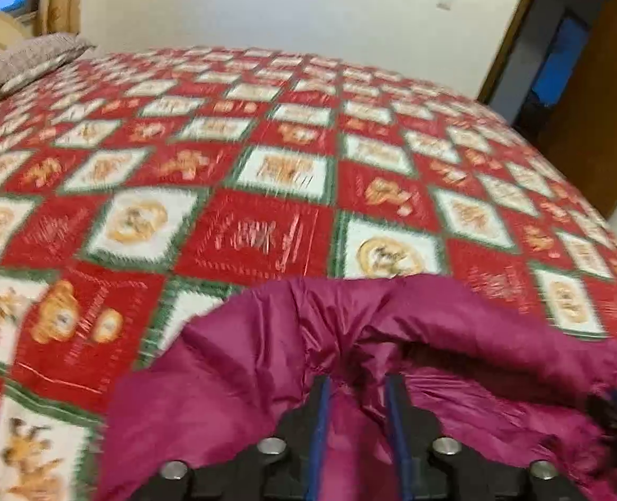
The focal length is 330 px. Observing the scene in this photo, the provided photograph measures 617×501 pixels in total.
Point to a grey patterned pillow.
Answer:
(18, 64)

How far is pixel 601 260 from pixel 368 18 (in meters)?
1.418

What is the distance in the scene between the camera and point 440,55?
1.317 meters

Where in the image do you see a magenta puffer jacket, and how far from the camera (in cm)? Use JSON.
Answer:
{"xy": [257, 352], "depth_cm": 13.7}

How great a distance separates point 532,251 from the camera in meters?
0.274

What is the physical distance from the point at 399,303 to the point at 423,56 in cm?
160.4

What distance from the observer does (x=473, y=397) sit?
0.144 metres

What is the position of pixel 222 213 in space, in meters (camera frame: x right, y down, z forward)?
(-0.064, -0.029, 0.239)

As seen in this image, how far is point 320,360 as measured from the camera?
150 mm

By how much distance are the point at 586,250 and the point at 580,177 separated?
75.49 inches

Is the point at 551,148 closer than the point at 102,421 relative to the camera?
No

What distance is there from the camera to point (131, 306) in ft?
0.566

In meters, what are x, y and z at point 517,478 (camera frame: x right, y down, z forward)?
(0.051, 0.056, 0.055)

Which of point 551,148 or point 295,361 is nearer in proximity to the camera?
point 295,361

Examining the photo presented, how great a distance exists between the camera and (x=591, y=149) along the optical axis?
4.731 ft

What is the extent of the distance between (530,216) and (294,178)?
0.281 metres

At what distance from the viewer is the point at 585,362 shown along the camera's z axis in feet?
0.463

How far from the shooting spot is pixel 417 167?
353 millimetres

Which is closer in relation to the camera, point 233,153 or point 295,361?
point 295,361
